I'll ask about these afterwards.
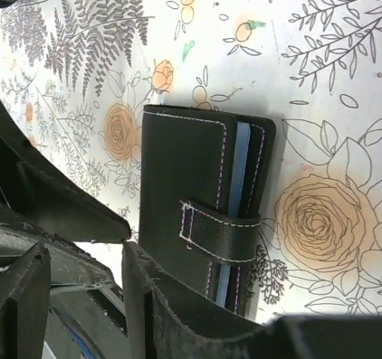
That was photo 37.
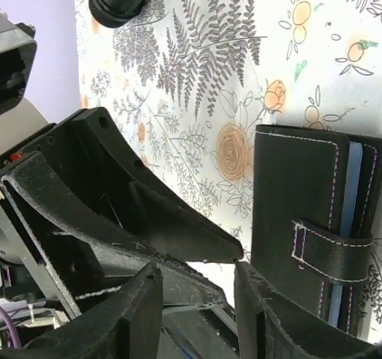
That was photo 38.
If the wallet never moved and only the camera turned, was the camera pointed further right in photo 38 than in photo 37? no
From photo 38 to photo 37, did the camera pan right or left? right
